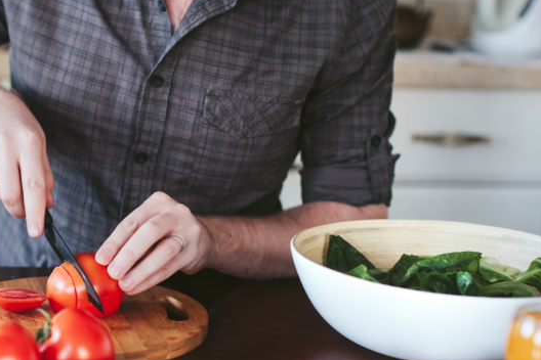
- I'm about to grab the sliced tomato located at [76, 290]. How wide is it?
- about 0.076 m
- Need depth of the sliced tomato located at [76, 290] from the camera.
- about 1.111 m
